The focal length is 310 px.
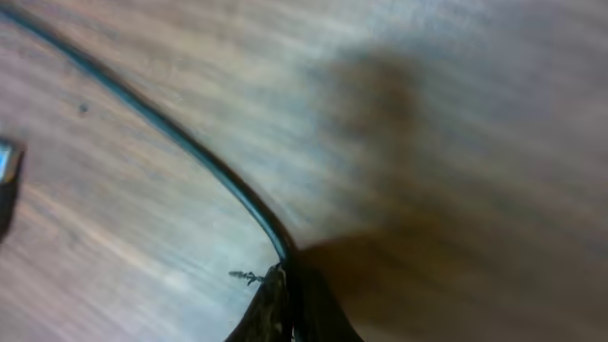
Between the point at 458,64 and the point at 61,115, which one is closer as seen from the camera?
the point at 458,64

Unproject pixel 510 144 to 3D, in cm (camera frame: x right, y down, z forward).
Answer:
(5.4, -0.7, 8.1)

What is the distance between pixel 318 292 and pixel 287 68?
0.06m

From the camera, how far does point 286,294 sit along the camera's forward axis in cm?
7.6

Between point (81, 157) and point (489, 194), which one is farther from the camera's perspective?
point (81, 157)

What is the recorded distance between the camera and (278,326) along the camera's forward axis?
62 millimetres

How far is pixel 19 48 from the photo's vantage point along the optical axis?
4.05 inches

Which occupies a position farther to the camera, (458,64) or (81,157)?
(81,157)

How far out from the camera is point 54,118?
105 millimetres

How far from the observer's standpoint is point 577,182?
80mm

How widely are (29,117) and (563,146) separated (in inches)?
6.46

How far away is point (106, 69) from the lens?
9.8 cm

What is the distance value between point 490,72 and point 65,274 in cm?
15.6

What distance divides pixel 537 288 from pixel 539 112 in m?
0.05

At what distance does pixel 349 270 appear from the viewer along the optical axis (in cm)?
9.5

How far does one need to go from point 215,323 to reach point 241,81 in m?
0.08

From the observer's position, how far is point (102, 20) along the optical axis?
9.6 centimetres

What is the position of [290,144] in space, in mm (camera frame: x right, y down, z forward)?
(-4, -8, 92)

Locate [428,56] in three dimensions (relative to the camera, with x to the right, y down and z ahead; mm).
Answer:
(32, -30, 81)

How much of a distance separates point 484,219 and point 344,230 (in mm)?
38

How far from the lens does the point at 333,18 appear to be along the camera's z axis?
8.4cm
